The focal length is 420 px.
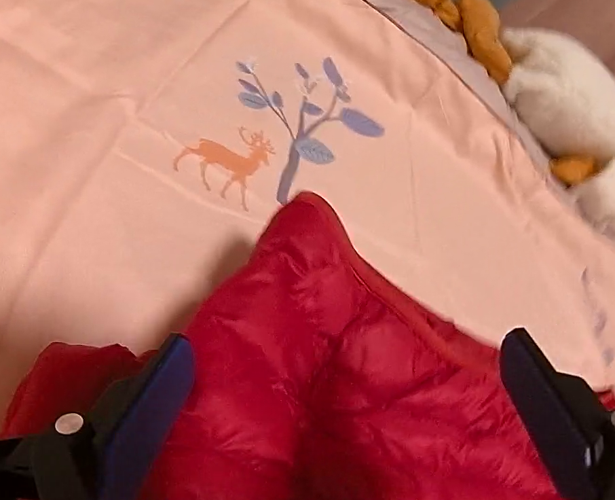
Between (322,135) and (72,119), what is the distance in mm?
213

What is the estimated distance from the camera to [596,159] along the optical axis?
621mm

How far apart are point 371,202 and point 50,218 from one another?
0.831ft

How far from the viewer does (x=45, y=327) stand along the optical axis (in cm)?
15.6

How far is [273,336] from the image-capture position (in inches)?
5.98

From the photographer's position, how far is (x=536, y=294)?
0.473 metres

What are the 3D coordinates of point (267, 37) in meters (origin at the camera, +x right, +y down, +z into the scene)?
(-0.045, -0.213, 0.385)

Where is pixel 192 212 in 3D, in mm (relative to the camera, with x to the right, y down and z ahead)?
(-67, -21, 237)

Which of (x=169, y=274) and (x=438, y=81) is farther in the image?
(x=438, y=81)

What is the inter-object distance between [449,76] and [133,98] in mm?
389

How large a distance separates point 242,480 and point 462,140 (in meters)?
0.504

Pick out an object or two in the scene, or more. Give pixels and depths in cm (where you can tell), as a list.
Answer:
- red quilted puffer jacket [354, 426]
- pink bedspread [49, 121]: 20.1 cm

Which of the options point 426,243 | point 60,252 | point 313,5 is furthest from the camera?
point 313,5

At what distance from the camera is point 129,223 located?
208 mm

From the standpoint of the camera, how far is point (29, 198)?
0.580 ft

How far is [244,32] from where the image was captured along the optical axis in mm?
367

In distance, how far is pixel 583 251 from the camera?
0.638 m

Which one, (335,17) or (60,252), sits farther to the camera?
(335,17)
